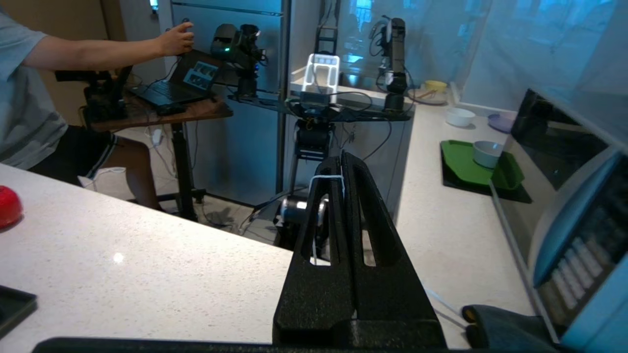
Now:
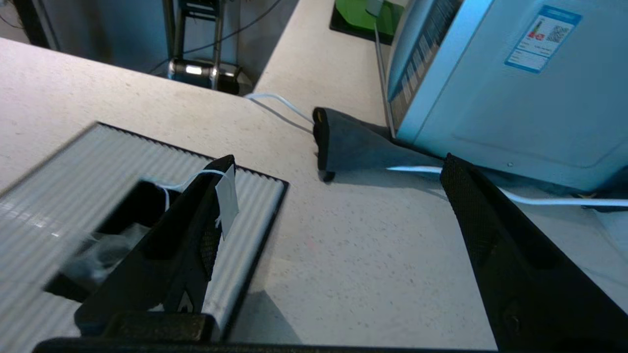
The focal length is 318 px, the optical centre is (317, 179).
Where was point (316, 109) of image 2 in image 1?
[465, 306]
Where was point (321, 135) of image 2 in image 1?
[478, 343]
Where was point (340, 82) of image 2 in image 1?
[469, 252]
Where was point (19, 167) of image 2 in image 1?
out of view
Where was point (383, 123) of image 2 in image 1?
[530, 311]
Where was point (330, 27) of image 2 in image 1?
[444, 183]
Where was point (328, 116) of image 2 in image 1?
[483, 322]
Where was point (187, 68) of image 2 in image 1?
[298, 204]
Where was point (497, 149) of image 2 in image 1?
out of view
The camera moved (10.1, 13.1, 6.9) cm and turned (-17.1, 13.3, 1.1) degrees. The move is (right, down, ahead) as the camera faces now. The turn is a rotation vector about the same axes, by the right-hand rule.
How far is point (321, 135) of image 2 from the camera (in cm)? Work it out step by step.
In image 1: (478, 343)
Lens distortion: small
Corrected for the turn = (478, 343) rotated by (17.1, -13.3, -1.1) degrees = (385, 226)
Parallax in y = 226 − 135 = 91 px
Pixels from centre = 226 − 179 = 47 px
Depth = (focal length × move down − pixels from centre × move ahead) / parallax = (318 × 13.1 − 47 × 6.9) / 91 = (4165.8 − 324.3) / 91 = 3841.5 / 91 = 42.2 cm
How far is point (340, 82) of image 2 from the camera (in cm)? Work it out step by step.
In image 1: (469, 252)
Lens distortion: small
Corrected for the turn = (469, 252) rotated by (17.1, -13.3, -1.1) degrees = (384, 152)
Parallax in y = 152 − 82 = 70 px
Pixels from centre = 152 − 179 = -27 px
Depth = (focal length × move down − pixels from centre × move ahead) / parallax = (318 × 13.1 − (-27) × 6.9) / 70 = (4165.8 − (-186.3)) / 70 = 4352.1 / 70 = 62.2 cm
